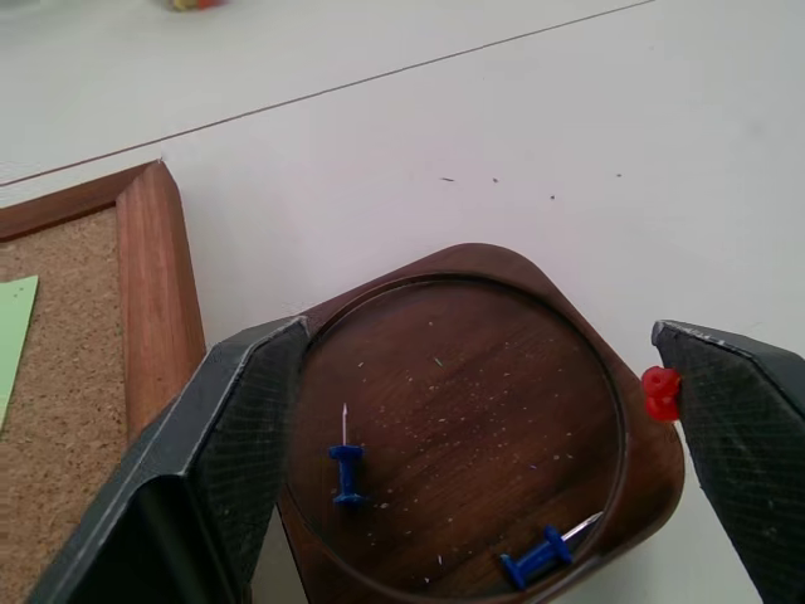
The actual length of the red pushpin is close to 1.1 centimetres.
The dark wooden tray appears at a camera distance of 15.8 centimetres.
